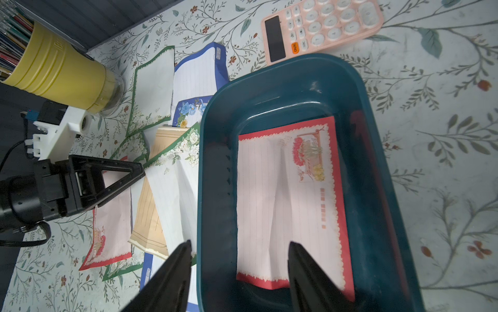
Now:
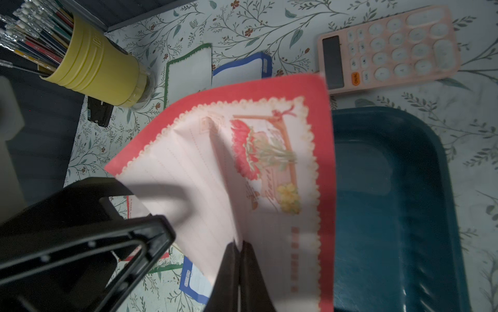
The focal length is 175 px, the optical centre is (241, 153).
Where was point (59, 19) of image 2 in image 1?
[17, 22]
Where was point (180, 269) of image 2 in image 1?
[140, 269]
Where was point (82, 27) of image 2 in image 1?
[42, 32]
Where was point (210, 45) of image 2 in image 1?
[173, 47]
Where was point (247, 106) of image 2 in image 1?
moved
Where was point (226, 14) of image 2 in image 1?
[186, 19]
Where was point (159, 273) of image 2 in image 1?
[120, 277]
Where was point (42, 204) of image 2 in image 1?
moved
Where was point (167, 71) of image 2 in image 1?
[135, 76]
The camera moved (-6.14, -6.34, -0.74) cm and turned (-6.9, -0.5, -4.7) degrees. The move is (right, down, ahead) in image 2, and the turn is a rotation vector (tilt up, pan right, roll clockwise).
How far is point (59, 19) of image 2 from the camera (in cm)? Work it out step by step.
In image 1: (17, 22)
Lens distortion: small, but non-square pixels can throw off triangulation
Depth: about 25.4 cm
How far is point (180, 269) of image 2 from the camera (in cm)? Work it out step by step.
In image 1: (140, 269)
Lens distortion: small, but non-square pixels can throw off triangulation
Depth: about 30.3 cm
